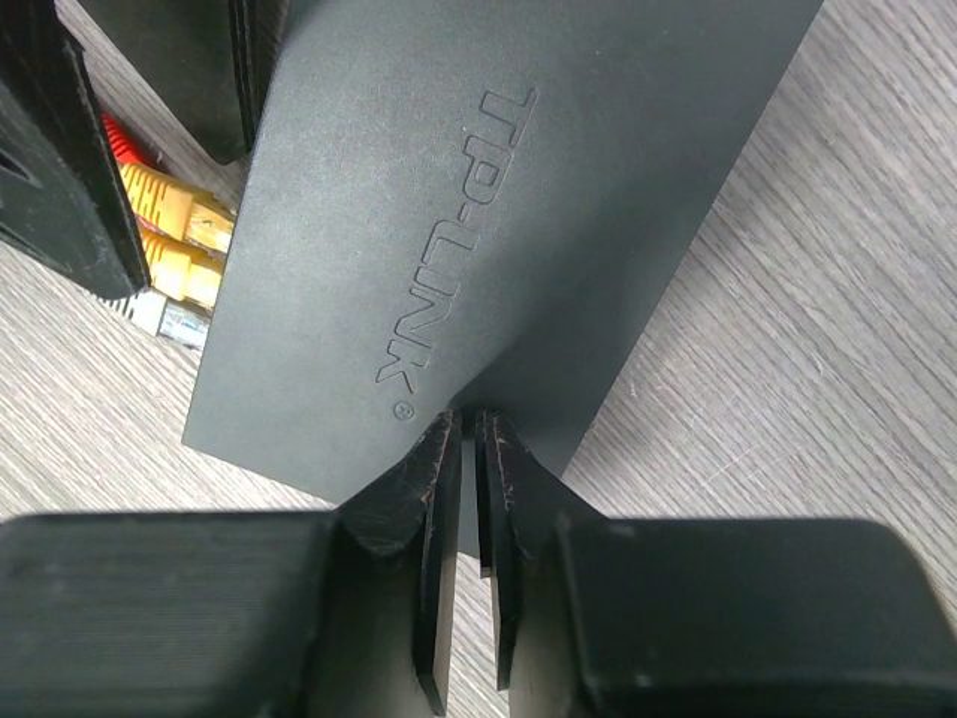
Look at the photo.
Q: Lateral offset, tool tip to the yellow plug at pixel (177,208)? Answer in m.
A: left: 0.074
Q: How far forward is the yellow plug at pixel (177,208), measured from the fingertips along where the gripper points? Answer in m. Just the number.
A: 0.041
